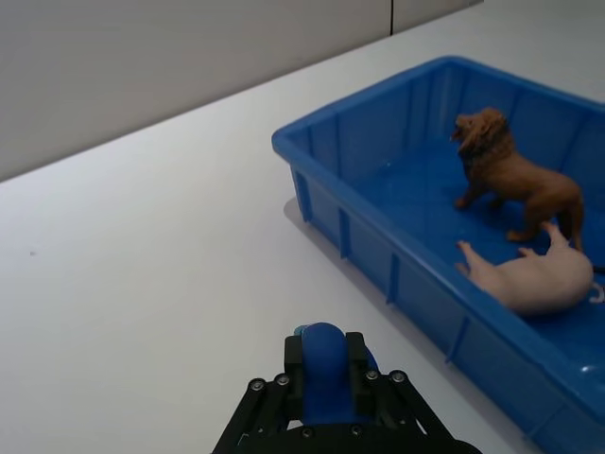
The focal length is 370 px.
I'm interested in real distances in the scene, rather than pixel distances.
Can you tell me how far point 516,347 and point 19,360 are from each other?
262 millimetres

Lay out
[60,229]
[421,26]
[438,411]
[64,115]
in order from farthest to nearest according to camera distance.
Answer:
[421,26]
[64,115]
[60,229]
[438,411]

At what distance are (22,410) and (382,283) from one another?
0.688 feet

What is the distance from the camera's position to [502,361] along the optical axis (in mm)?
150

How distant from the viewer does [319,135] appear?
0.251m

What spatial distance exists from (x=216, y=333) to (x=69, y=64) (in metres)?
0.300

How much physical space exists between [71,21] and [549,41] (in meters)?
0.540

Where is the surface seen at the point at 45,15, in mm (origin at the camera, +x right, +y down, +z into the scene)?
(-224, -178, 320)

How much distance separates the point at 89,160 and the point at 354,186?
27.0 cm

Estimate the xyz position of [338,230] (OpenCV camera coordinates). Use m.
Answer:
(0.022, 0.006, 0.234)

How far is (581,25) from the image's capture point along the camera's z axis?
49.1 cm

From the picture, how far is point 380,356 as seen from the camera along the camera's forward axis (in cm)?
20.1

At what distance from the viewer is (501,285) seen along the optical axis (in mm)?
183

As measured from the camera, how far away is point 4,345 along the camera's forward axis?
227 mm

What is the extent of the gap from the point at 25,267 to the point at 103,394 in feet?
0.439

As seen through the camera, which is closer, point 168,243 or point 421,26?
point 168,243

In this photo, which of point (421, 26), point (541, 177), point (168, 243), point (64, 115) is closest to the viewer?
point (541, 177)

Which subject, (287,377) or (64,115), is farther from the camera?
(64,115)

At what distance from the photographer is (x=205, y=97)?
438 mm

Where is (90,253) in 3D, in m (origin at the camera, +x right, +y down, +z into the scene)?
(-0.161, 0.024, 0.278)

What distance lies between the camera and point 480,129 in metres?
0.225

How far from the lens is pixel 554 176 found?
212 millimetres

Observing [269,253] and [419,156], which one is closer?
[269,253]
